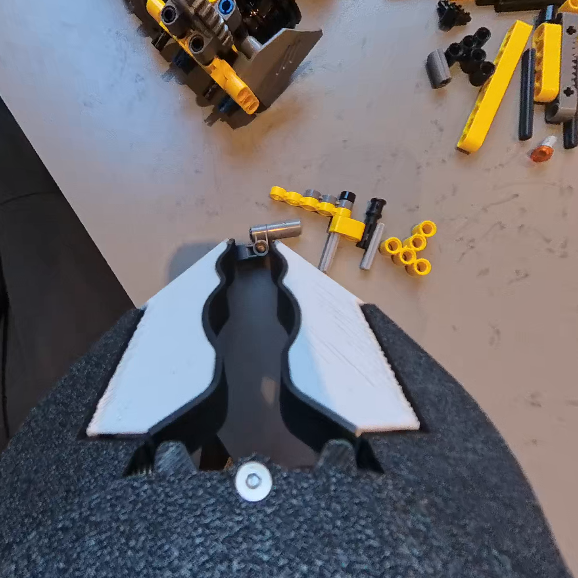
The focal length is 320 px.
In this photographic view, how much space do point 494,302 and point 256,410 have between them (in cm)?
12.4

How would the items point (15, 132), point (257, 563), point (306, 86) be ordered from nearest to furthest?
point (257, 563) < point (306, 86) < point (15, 132)

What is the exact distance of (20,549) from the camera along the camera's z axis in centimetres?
4.2

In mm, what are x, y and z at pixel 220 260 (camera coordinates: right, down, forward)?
(-26, -11, 116)

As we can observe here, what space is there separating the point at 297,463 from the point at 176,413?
104 mm

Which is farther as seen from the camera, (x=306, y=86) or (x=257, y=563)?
(x=306, y=86)

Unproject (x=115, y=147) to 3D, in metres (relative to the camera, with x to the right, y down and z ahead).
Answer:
(-0.087, -0.071, 0.148)

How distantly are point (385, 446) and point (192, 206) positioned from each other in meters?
0.130

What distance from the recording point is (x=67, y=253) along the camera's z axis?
9.13 inches

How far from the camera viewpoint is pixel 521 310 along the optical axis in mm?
165

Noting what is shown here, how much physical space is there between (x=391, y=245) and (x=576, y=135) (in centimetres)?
10.5

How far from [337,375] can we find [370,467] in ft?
0.063

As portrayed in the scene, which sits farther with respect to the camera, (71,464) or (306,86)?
(306,86)

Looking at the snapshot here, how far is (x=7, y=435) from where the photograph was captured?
205 mm

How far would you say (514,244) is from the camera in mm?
166

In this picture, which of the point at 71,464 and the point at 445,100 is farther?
the point at 445,100

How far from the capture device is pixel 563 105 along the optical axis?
6.47 inches

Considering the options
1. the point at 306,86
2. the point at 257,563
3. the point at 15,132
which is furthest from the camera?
the point at 15,132

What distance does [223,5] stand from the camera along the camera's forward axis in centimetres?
11.2

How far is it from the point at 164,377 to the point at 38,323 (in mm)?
217

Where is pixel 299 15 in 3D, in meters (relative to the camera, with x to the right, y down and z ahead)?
(0.004, -0.122, 0.138)

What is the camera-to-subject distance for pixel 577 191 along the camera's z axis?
171 millimetres

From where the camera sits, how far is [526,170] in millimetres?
169
